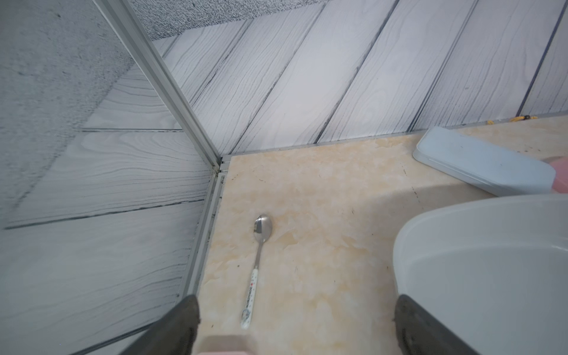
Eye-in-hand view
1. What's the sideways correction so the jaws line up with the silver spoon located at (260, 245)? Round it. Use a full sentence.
The off-center distance of the silver spoon from the gripper centerline is 0.05 m left.
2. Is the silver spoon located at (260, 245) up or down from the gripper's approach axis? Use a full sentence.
To aim directly at the silver spoon located at (260, 245), the end effector must shift, in its own frame, down.
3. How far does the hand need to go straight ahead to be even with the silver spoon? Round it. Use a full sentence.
The axial distance from the jaws to the silver spoon is 0.21 m.
